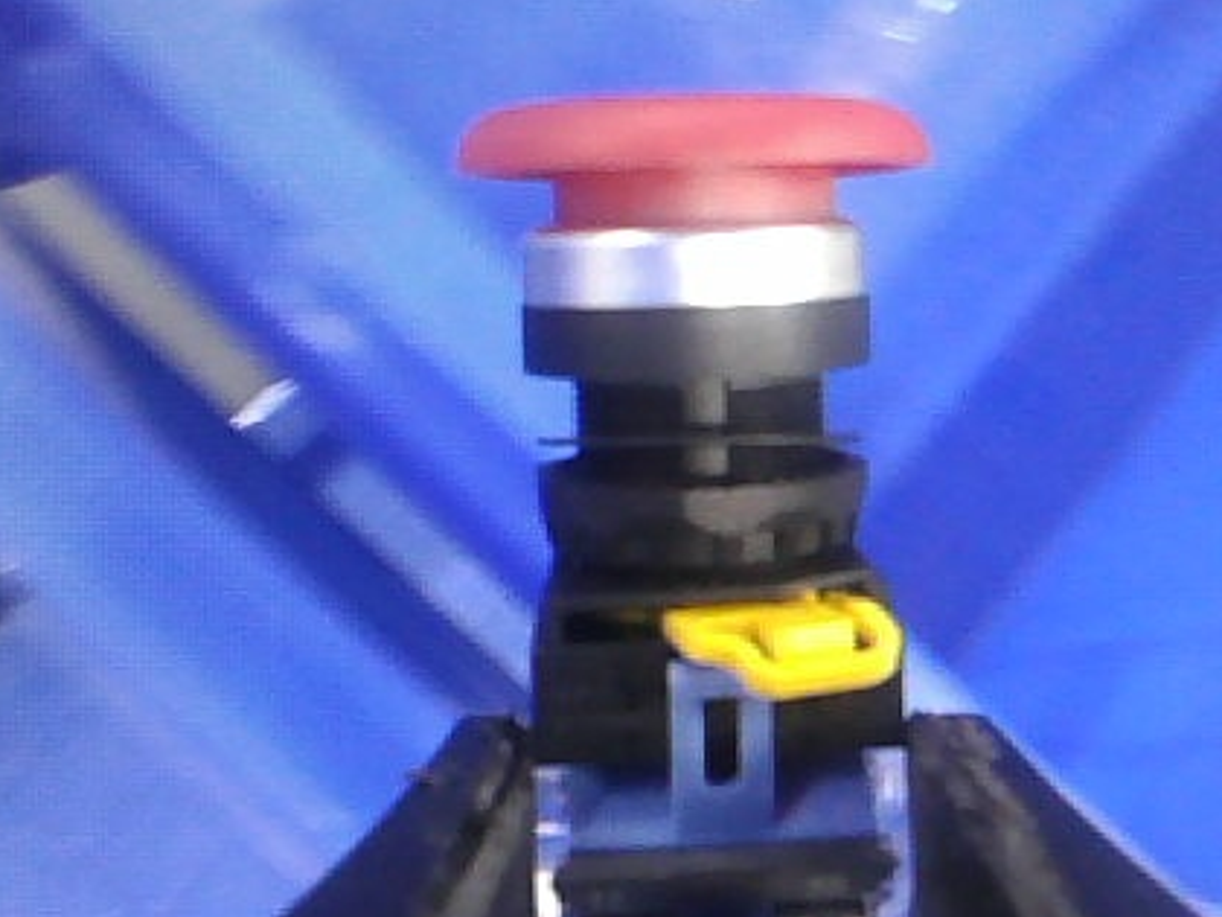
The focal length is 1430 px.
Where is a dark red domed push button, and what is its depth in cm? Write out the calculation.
Position in the image: (696, 158)
Edge pixels: (461, 161), (923, 161)
Span in pixels = 923 - 461 = 462 px
Actual span ≈ 3.7 cm
Depth = focal length × actual span / span in pixels = 1430 × 3.7 / 462 = 11.5 cm
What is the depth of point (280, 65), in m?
0.17
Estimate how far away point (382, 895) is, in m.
0.09
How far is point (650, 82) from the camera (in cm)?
36.4
